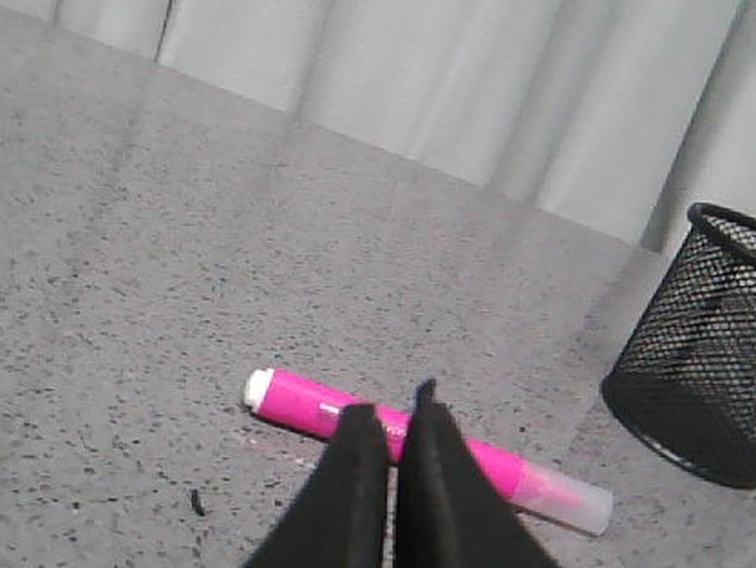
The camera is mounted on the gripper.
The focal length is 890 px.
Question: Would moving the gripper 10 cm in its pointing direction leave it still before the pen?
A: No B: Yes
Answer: B

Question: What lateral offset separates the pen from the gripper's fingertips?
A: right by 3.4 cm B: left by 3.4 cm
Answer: B

